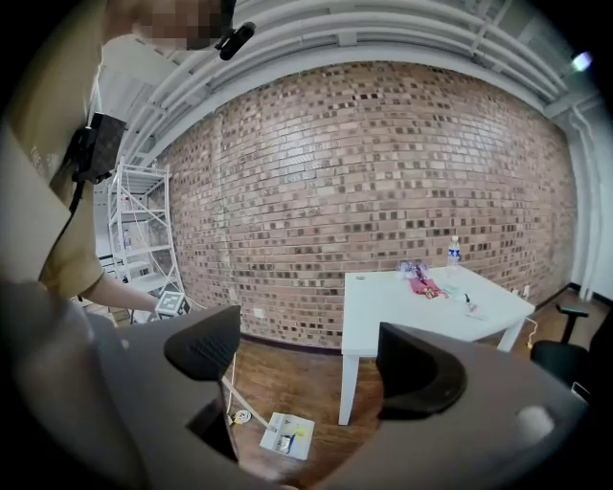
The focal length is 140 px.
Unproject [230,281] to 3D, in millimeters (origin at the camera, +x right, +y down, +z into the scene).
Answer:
(-703, 379, 1202)

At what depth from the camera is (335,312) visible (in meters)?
0.970

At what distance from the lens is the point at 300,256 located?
98.4 centimetres

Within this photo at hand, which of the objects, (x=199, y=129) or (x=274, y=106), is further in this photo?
(x=199, y=129)

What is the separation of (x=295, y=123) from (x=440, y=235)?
1.214 meters

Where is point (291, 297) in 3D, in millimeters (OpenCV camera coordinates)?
(-120, 429, 1046)

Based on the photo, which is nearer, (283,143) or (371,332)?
(371,332)

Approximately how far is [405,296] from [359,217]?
0.502 m

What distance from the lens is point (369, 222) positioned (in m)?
0.834

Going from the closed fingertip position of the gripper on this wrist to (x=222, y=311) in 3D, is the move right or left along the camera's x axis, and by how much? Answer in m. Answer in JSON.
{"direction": "left", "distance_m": 0.042}

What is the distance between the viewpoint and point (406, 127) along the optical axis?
0.675 metres

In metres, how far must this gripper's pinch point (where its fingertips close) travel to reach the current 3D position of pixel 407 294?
0.655

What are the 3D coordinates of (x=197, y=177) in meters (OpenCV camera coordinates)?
(-1.081, -0.619, 1.161)

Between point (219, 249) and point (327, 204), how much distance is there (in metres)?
1.006

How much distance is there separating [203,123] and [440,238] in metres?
2.295

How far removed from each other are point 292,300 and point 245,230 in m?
0.654

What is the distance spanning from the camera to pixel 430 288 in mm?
512

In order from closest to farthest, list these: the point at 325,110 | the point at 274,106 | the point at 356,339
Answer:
1. the point at 356,339
2. the point at 325,110
3. the point at 274,106

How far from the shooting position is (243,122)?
0.951m

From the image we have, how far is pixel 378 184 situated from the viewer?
2.575 feet

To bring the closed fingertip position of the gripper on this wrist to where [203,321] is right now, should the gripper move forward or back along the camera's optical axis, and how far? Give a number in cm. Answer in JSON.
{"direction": "back", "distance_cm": 5.3}

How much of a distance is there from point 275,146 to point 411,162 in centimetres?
90.4

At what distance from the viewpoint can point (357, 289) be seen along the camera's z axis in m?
0.677

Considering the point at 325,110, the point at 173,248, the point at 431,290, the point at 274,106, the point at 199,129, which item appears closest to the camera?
the point at 431,290

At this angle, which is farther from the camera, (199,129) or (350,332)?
(199,129)

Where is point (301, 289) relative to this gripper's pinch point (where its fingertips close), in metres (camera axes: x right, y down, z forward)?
(-0.039, 0.303, 0.908)

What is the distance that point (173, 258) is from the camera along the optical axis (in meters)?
1.409
